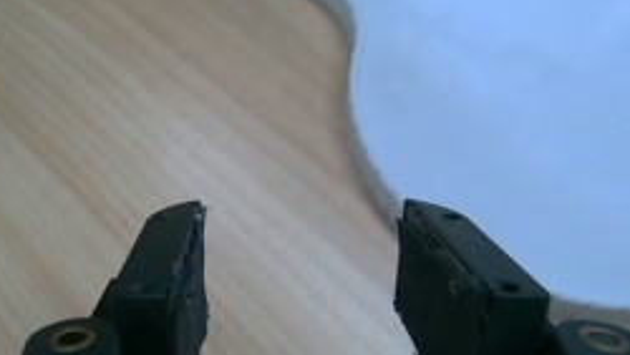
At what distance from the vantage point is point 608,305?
0.575 feet

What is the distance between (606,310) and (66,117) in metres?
0.21

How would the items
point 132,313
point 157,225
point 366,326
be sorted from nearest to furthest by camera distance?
point 132,313
point 157,225
point 366,326

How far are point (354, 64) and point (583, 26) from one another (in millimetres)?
96

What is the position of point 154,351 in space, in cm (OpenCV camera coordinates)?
(-2.2, 2.3, 7.1)

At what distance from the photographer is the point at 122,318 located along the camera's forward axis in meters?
0.07

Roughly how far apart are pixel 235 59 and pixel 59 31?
0.282 feet

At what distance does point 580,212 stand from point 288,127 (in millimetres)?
108

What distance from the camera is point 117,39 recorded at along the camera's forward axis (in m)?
0.25

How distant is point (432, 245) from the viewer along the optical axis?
0.301 ft

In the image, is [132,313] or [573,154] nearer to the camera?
[132,313]

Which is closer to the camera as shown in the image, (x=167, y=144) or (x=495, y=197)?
(x=495, y=197)

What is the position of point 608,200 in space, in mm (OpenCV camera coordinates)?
(98, 8, 195)

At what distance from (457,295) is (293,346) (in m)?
0.11

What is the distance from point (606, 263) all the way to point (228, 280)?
0.403ft

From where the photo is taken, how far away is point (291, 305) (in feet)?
0.61

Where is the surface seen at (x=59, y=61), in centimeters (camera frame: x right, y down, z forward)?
(-11.5, -5.2, 23.8)

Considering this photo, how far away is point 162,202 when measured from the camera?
0.20 m

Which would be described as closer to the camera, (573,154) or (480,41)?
(573,154)

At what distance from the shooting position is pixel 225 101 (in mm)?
228

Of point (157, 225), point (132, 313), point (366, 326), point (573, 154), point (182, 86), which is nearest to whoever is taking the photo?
point (132, 313)

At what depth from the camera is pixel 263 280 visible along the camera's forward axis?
18.9cm

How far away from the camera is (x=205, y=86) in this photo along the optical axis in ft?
0.76
